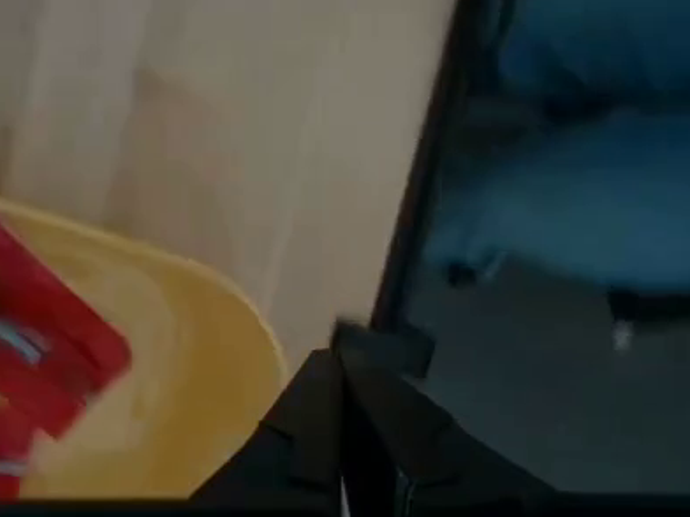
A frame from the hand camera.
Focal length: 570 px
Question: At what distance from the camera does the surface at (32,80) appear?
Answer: 24.5 cm

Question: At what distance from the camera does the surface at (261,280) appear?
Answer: 29.6 cm

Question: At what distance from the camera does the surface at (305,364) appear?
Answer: 9.8 cm

